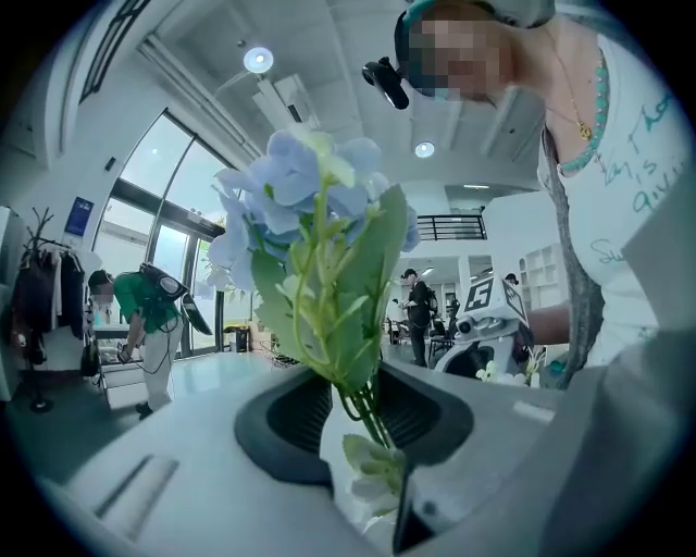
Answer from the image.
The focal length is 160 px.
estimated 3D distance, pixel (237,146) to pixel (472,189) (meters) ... 7.11
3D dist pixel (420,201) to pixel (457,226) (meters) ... 1.36
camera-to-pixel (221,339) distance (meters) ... 2.87
